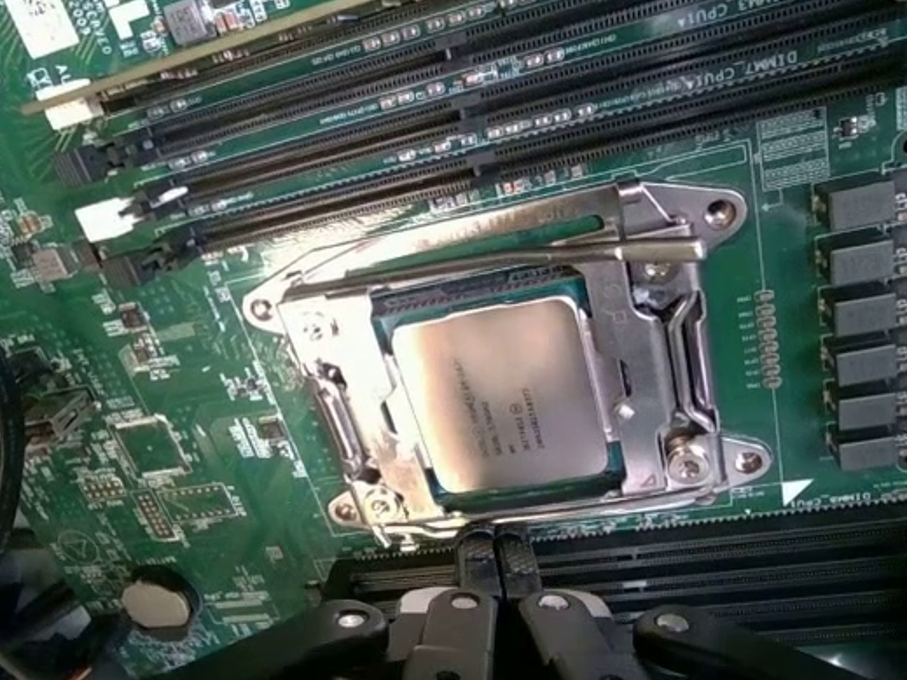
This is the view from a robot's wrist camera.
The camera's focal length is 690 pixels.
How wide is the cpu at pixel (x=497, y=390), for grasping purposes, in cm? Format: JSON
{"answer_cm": 4.6}
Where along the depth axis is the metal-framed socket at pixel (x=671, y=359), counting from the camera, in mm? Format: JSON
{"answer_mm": 137}
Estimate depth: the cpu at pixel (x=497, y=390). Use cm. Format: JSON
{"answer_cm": 14.2}
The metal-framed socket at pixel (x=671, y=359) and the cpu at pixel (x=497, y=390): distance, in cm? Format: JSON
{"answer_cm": 3.5}
